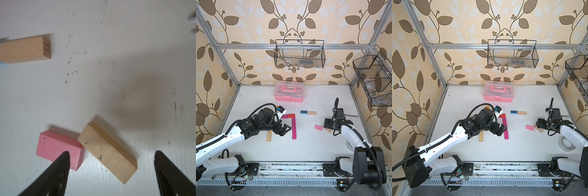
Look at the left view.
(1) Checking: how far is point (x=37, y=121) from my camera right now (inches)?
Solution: 6.9 in
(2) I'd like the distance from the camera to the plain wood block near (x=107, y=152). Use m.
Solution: 0.133 m
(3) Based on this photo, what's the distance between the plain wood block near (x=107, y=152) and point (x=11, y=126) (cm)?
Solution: 15.4 cm
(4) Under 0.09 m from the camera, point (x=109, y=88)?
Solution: no
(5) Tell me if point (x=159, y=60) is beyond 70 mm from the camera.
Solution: yes
